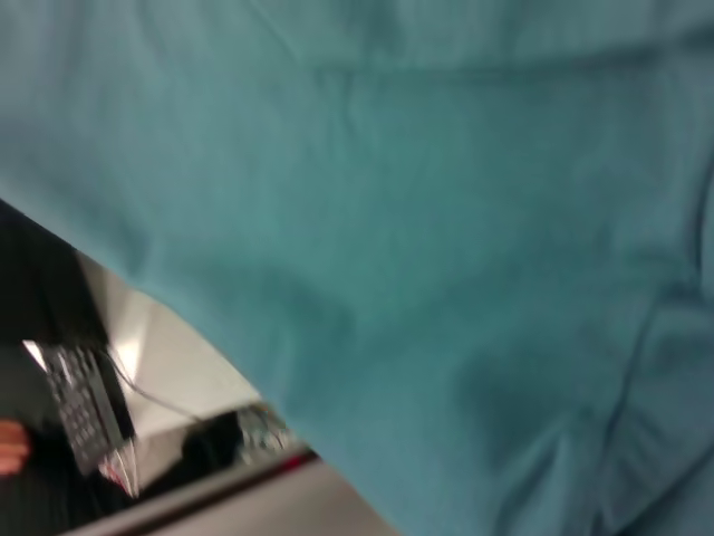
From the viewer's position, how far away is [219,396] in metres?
0.753

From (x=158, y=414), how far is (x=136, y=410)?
0.99 inches

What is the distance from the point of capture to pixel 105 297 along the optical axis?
72.0 cm

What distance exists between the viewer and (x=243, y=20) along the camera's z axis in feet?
0.902

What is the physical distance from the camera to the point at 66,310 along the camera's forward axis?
0.683 m

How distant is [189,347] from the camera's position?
2.324ft

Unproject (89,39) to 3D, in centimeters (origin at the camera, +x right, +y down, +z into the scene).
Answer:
(-12.9, -10.9, 32.1)

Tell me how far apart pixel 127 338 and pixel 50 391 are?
19.7 cm

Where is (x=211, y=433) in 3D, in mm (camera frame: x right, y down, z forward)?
(-229, 245, 1020)

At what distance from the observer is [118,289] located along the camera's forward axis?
0.697 metres

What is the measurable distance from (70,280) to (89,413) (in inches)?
5.77

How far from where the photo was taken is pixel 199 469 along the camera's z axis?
104.1cm

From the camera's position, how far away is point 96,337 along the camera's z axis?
69.8cm

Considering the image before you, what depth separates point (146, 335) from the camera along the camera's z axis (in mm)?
690

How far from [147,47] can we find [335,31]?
106 mm

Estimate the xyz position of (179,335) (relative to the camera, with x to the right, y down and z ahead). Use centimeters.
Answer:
(-18.9, 6.6, 69.5)

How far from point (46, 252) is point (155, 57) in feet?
1.472
